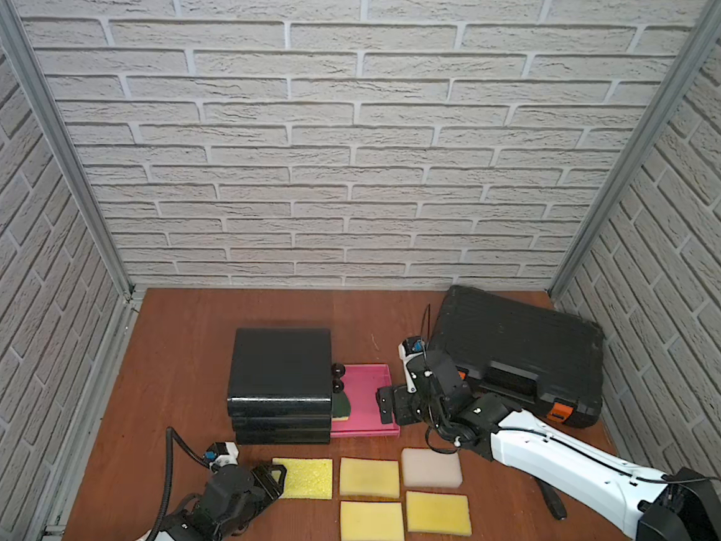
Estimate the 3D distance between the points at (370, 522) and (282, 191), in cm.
73.6
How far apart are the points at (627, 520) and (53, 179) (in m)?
1.12
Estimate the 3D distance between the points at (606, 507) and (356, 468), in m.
0.49
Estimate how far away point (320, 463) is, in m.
0.91
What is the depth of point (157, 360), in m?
1.09
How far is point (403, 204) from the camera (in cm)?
108.4
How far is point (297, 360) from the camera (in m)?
0.86
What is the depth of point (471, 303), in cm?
111.9
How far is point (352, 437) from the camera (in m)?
0.95
